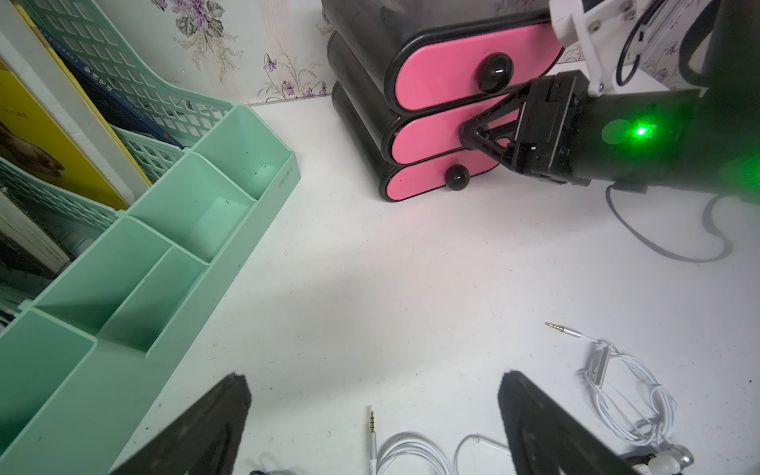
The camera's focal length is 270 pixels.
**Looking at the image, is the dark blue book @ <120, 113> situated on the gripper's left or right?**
left

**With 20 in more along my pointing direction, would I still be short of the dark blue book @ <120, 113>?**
no

